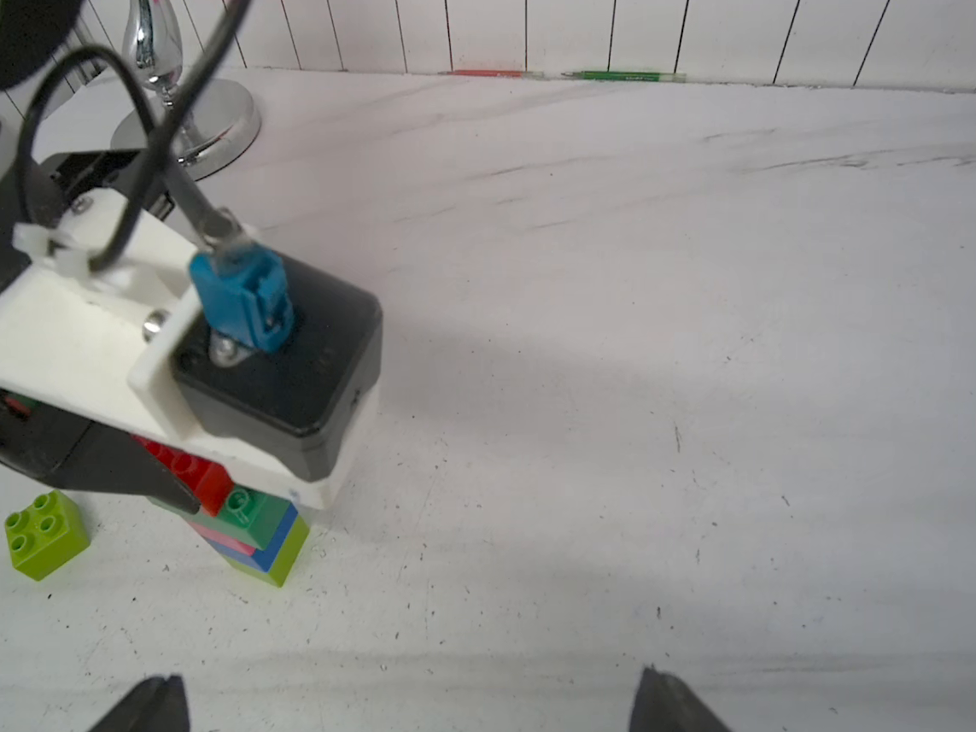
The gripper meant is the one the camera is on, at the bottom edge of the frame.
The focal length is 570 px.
How far are the pincers' tips from the small lime brick at x=44, y=527 in centimetres? Number only.
Answer: 29.0
